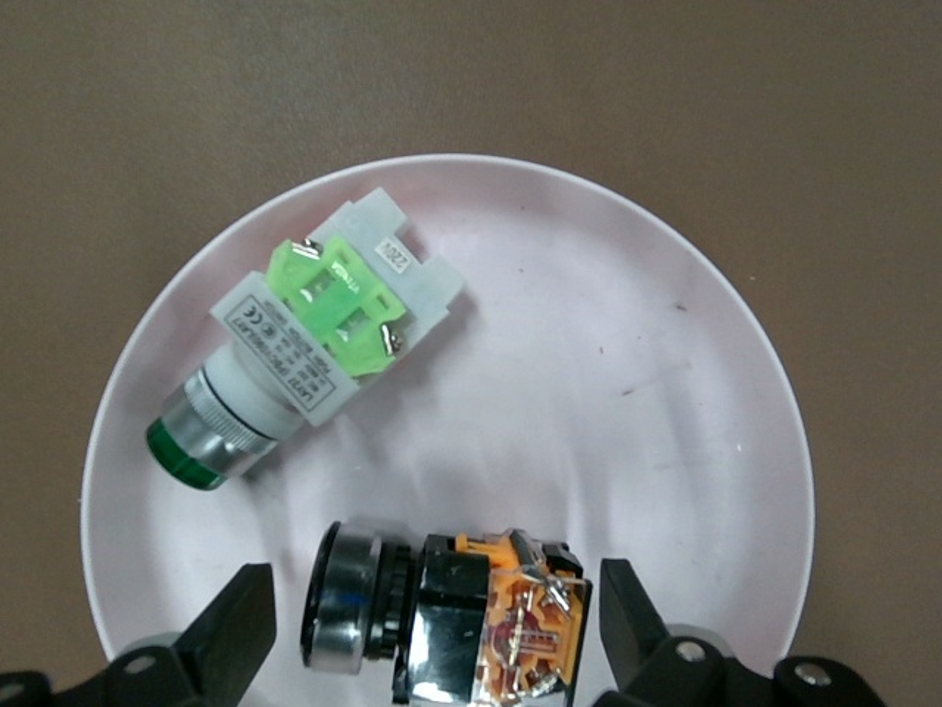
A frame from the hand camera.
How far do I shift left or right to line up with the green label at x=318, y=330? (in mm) About 26 millimeters to the left, I think.
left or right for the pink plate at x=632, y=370 Right, judging by the image.
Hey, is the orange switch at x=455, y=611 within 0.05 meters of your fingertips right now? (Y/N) Y
